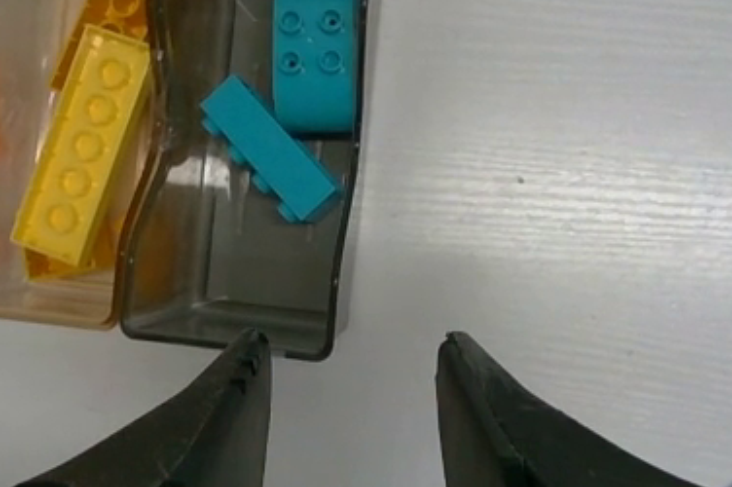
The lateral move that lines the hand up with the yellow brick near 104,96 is 100 millimeters left.
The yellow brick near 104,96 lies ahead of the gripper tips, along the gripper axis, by 162 millimeters.
